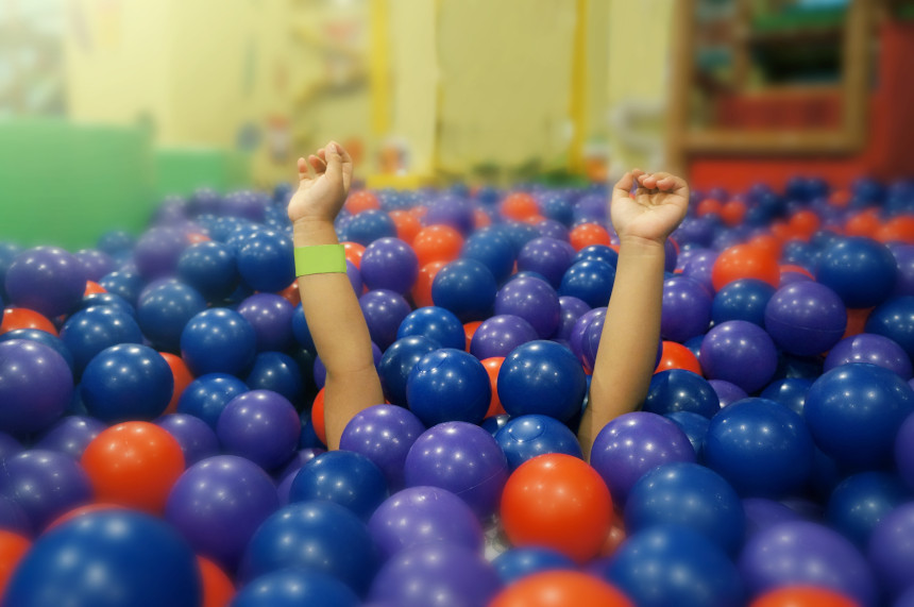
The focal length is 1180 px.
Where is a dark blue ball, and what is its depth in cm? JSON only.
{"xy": [341, 482], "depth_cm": 77.4}
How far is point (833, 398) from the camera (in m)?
0.810
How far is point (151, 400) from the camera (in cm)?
92.9
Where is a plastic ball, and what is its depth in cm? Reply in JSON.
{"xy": [312, 544], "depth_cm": 66.7}
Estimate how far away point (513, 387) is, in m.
0.895
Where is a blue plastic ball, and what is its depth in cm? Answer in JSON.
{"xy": [127, 384], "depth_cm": 91.4}
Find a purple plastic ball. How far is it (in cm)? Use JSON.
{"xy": [424, 521], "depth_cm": 72.4}
